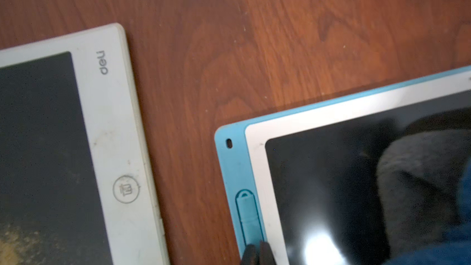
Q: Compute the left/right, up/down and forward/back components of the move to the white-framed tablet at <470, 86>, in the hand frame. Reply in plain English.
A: Move 104mm right, 70mm up and 32mm forward.
